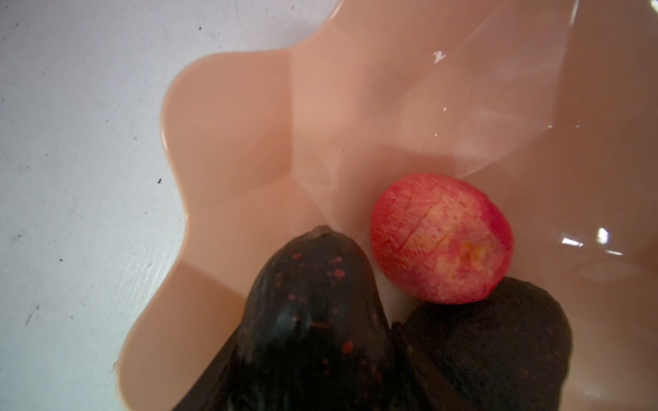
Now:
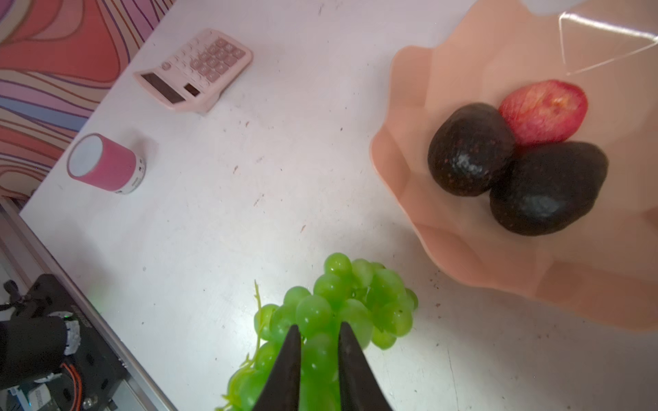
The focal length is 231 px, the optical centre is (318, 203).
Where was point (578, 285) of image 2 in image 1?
out of view
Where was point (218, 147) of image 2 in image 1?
out of view
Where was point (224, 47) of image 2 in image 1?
out of view
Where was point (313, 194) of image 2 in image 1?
[123, 302]
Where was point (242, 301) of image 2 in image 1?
out of view
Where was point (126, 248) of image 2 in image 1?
out of view
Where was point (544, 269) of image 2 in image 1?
out of view
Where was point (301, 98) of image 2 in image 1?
[71, 98]
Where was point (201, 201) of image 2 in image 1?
out of view
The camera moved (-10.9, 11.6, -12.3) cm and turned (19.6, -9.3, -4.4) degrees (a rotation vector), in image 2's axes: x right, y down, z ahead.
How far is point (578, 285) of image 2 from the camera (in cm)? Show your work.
Match in image 1: out of view, so can't triangulate
Depth by eye ~ 15.6 cm
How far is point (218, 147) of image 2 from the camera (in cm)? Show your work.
Match in image 1: out of view, so can't triangulate
Depth by eye ~ 32.3 cm
